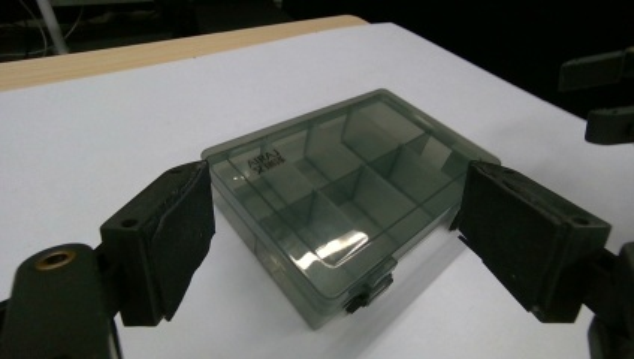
Question: What's the depth to point (66, 234)? Roughly is fine. Reply in plain English.
Answer: Maybe 211 mm.

Question: Camera-wise, point (479, 308) or point (416, 57), which is closer? Reply in plain English.
Answer: Point (479, 308) is closer to the camera.

Question: Estimate depth: point (310, 261). Roughly is fine. Reply in plain English.
Answer: Around 173 mm.

Question: Which one's further back, point (389, 265) or point (438, 289)? Reply in plain English.
Answer: The more distant is point (438, 289).

Question: Give me the depth of point (337, 147). Roughly is fine. Reply in plain English.
Answer: 263 mm, roughly.

